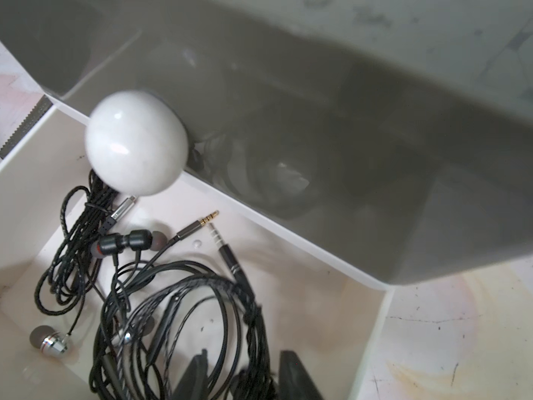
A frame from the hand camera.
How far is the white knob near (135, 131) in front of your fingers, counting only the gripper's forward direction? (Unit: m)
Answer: 0.006 meters.
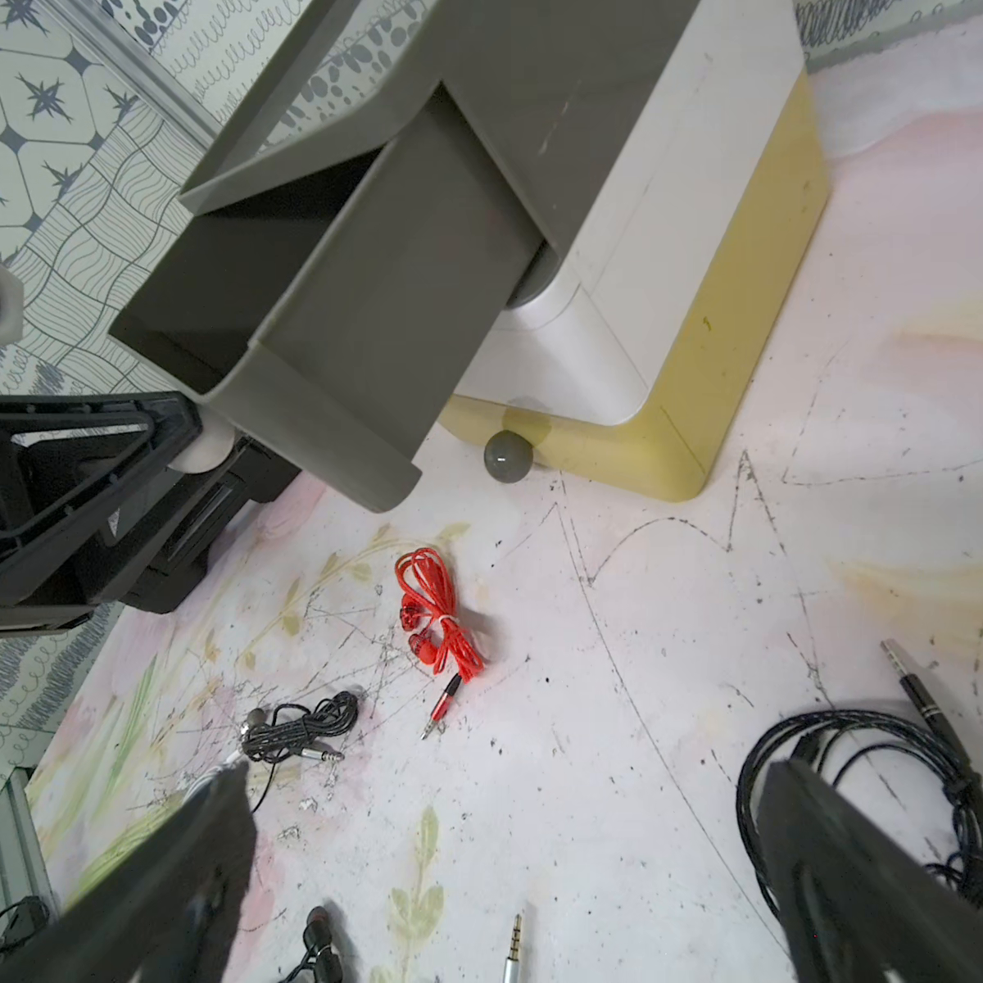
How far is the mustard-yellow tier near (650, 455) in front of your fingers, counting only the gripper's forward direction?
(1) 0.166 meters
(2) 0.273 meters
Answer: 1
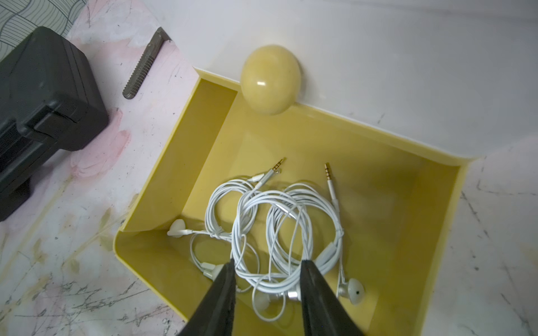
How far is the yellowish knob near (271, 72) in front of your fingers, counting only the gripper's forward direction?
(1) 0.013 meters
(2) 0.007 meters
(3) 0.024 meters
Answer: 3
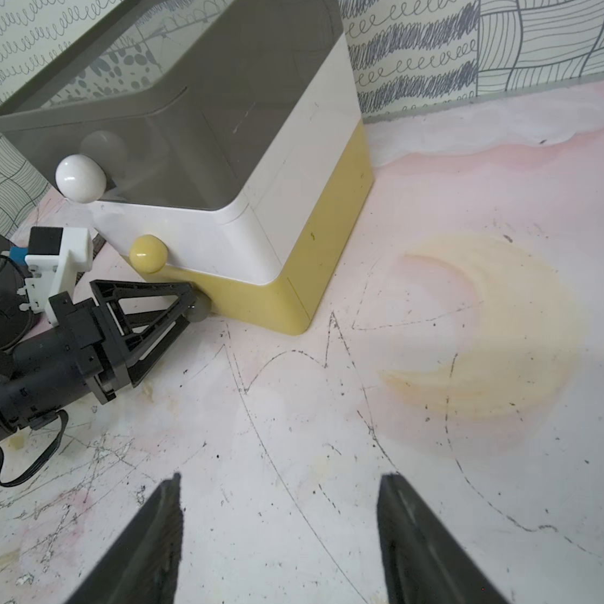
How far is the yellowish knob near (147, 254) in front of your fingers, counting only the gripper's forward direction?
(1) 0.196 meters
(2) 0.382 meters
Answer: 1
